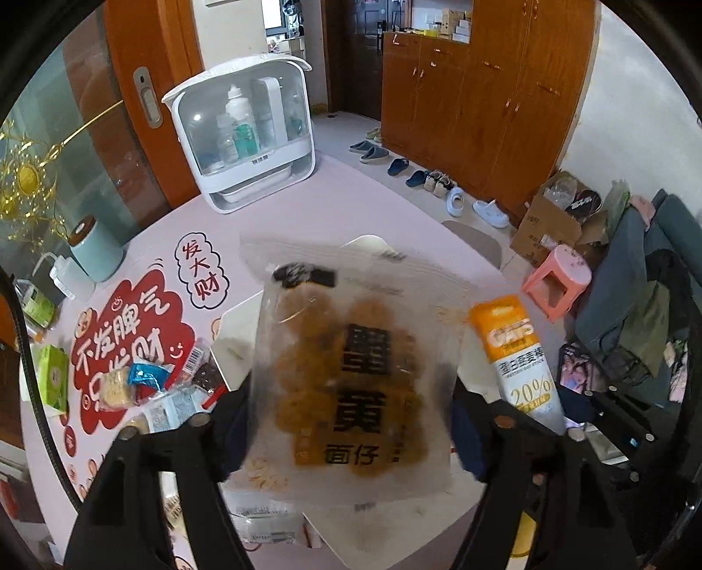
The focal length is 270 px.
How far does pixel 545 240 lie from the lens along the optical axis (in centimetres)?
117.7

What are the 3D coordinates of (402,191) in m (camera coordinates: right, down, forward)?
(0.366, -0.716, 1.712)

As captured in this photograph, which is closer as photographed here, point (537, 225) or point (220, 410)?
point (220, 410)

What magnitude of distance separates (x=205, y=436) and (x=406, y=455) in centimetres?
6.9

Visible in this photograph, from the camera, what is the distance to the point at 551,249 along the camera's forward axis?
46.29 inches

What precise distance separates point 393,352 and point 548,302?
1.506m

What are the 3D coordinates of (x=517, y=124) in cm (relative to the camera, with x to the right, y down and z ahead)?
(94.4, -97.3, 106.3)

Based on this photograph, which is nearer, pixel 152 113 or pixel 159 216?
pixel 152 113

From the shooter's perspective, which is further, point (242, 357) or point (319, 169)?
point (319, 169)

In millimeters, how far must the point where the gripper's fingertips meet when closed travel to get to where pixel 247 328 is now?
228

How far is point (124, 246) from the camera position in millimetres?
493

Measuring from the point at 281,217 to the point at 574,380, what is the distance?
0.590 metres

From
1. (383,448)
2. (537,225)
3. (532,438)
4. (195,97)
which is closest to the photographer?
(532,438)

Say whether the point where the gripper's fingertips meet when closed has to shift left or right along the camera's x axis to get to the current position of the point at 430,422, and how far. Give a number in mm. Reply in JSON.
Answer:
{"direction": "right", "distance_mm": 30}

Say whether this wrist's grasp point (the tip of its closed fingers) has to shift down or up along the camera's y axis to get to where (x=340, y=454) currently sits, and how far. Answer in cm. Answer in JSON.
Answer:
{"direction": "down", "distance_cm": 1.8}

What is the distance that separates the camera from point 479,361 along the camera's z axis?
274mm

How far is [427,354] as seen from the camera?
0.095m

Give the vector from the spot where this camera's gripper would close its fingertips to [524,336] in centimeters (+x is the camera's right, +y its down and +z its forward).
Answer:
(11.6, -0.9, 1.9)

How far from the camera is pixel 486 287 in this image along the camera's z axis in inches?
15.63

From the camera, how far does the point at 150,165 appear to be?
1.481ft

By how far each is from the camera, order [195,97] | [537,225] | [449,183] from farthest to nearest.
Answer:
[449,183]
[537,225]
[195,97]

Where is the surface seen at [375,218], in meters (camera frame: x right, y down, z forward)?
(0.050, -0.146, 0.486)

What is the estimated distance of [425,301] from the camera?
3.98 inches

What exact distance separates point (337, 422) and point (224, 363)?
0.231m

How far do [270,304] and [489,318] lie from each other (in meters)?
0.134

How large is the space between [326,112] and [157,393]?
3336 millimetres

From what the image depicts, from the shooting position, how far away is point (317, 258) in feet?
0.308
